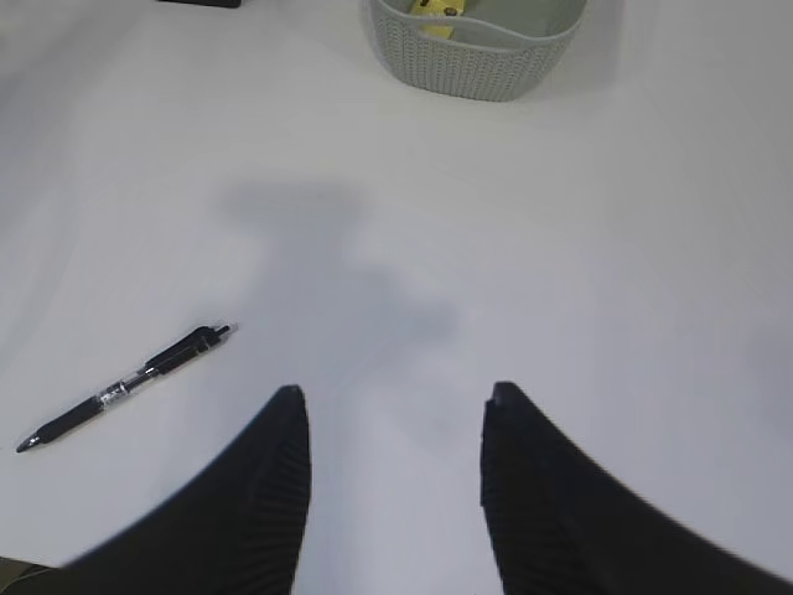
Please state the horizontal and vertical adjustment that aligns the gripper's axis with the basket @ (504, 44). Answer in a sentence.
Move the gripper 8.0 centimeters to the right and 4.5 centimeters up.
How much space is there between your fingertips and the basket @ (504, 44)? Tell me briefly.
34.2 centimeters, roughly.
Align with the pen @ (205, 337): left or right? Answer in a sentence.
I'm going with left.
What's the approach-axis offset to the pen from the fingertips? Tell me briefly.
Around 26.0 centimeters to go.
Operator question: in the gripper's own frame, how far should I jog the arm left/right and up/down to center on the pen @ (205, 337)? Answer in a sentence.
The sideways and vertical offset from the gripper's axis to the pen @ (205, 337) is 12.2 centimeters to the left and 13.5 centimeters down.
